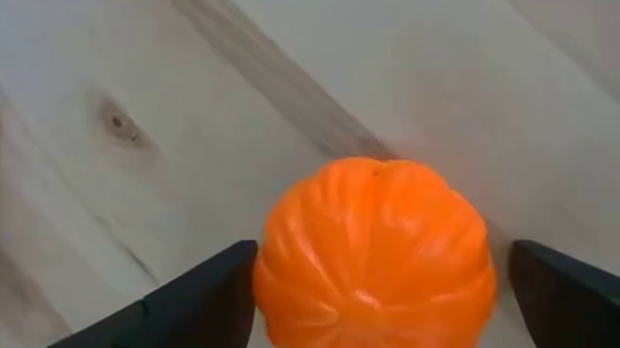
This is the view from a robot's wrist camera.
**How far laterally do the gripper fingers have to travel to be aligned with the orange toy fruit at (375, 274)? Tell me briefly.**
Something like 0.7cm left.

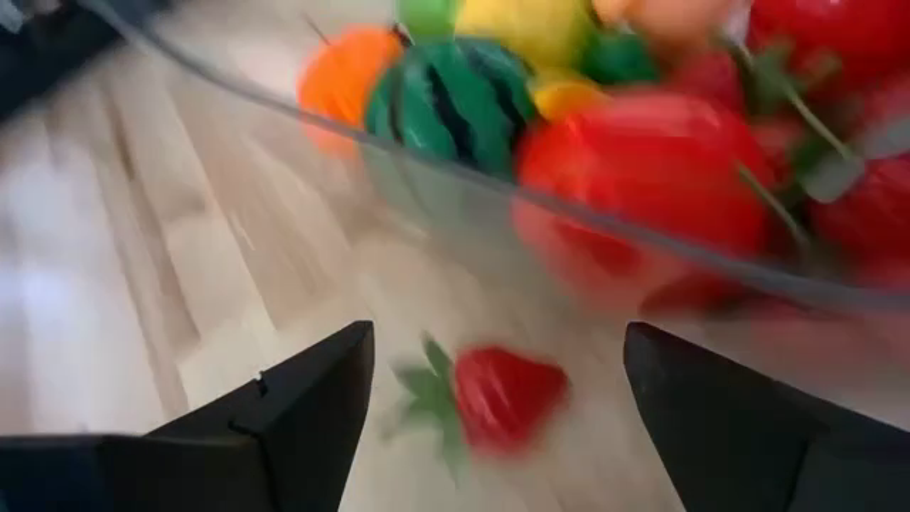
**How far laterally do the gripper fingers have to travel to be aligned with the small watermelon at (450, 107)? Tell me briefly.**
Something like 1.3cm left.

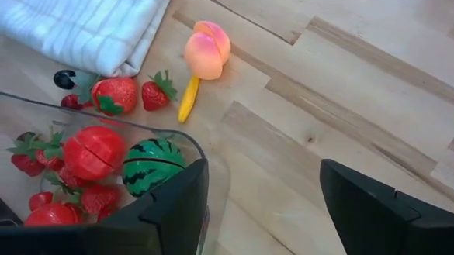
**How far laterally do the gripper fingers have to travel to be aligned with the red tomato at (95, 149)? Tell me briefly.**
Something like 16.1cm left.

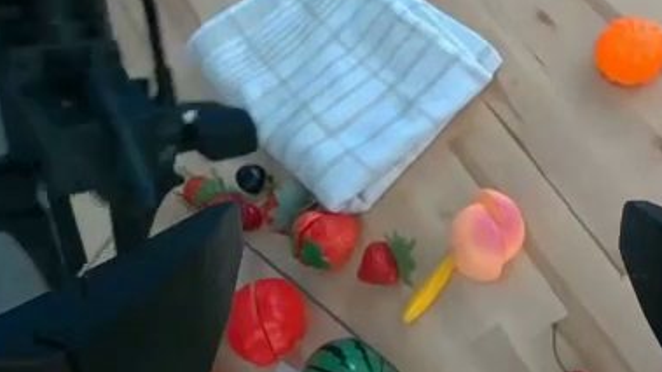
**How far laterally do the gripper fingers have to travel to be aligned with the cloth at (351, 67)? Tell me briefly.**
Something like 4.6cm left.

